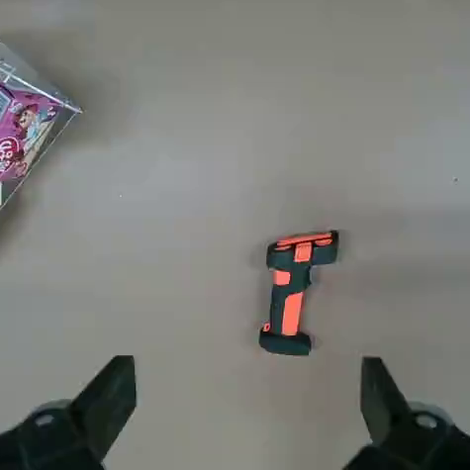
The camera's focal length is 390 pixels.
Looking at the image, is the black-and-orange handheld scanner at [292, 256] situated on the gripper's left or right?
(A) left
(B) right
(B) right
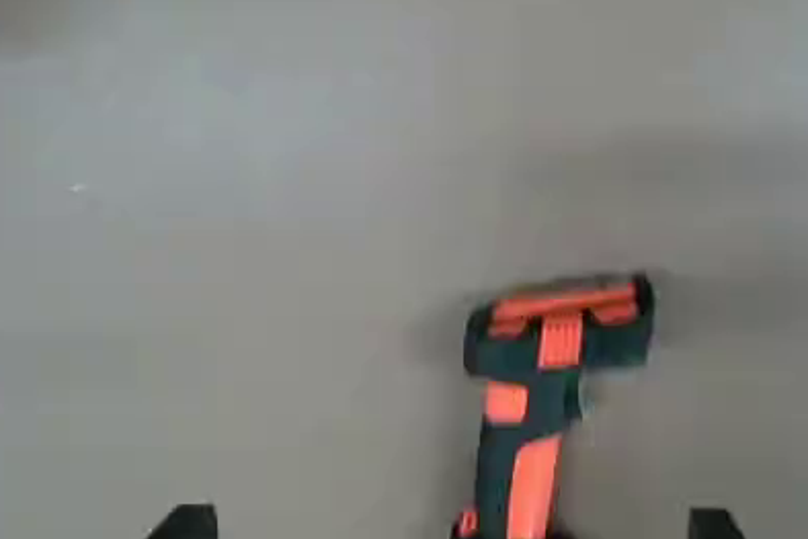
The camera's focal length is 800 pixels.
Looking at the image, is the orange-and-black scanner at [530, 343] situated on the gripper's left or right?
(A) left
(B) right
(B) right
